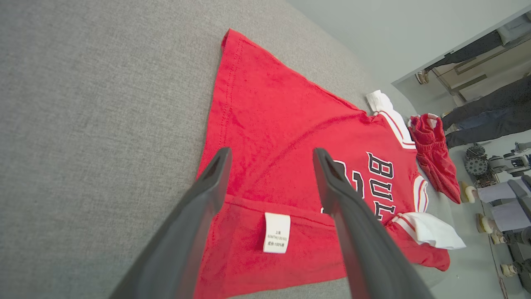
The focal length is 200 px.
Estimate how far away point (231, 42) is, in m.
0.199
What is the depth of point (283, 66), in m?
0.234
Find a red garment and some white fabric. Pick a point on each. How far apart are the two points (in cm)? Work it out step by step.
Red garment: pixel (437, 166), depth ≈ 39.3 cm
White fabric: pixel (430, 231), depth ≈ 26.8 cm
Offset in the image plane ≈ 14.0 cm
Depth offset = 39.3 - 26.8 = 12.5 cm
Straight-line distance = sqrt(offset in the image plane^2 + depth offset^2) = sqrt(14.0^2 + 12.5^2) = 18.8 cm
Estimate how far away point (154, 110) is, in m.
0.149
